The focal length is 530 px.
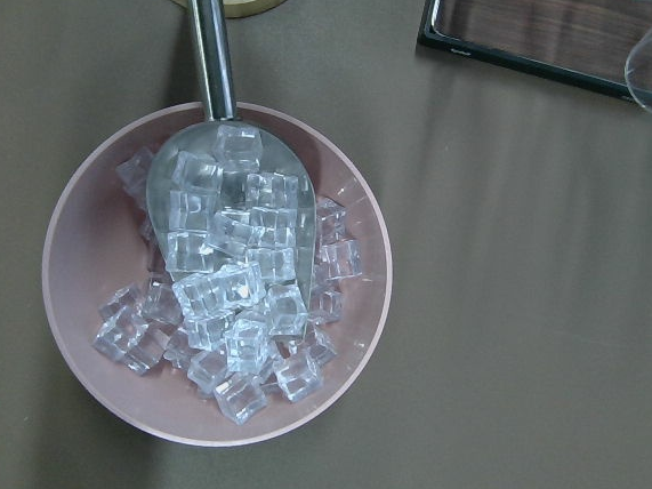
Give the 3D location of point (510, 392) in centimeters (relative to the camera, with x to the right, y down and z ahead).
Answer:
(14.8, 11.8, 42.4)

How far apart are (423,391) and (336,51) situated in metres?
0.270

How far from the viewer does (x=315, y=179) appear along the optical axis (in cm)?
34.6

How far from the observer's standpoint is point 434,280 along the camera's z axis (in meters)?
0.414

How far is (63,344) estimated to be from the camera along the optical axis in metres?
0.292

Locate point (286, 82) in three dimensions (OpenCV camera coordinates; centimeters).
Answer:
(-3.0, -12.2, 39.6)

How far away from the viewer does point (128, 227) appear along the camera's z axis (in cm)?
35.5

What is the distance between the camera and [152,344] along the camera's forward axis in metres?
0.334

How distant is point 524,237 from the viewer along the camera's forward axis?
422mm

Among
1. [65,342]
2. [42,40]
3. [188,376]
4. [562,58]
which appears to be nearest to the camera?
[65,342]

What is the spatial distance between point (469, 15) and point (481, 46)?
2.6cm

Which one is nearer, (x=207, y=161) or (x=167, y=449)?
(x=207, y=161)

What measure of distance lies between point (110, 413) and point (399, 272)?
24.0 centimetres

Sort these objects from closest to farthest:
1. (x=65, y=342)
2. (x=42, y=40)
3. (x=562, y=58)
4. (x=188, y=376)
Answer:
1. (x=65, y=342)
2. (x=188, y=376)
3. (x=42, y=40)
4. (x=562, y=58)

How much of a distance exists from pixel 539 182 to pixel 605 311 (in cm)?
11.9

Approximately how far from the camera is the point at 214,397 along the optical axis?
344 millimetres

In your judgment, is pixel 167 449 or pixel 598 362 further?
pixel 598 362

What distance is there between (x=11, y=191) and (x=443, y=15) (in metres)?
0.344

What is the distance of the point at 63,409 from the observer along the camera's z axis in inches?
15.11

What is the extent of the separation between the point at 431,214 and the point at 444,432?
0.565 feet

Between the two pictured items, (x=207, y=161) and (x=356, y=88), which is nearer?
(x=207, y=161)

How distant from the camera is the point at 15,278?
14.86 inches

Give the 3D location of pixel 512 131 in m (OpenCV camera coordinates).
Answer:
(0.147, -0.089, 0.419)
